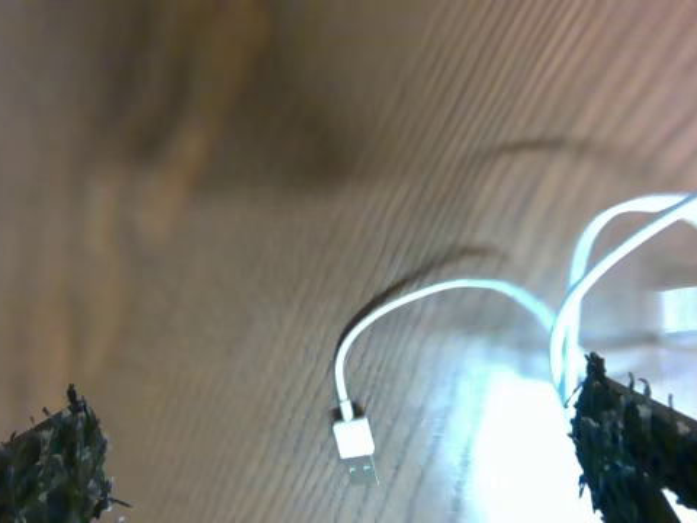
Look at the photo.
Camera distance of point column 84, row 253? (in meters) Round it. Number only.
0.18
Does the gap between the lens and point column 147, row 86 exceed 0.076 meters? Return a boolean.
True
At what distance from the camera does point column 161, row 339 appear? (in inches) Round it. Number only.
7
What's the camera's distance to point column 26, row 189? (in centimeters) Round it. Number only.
18
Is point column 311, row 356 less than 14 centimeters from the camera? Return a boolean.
False
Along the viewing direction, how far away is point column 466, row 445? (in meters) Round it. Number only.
0.19
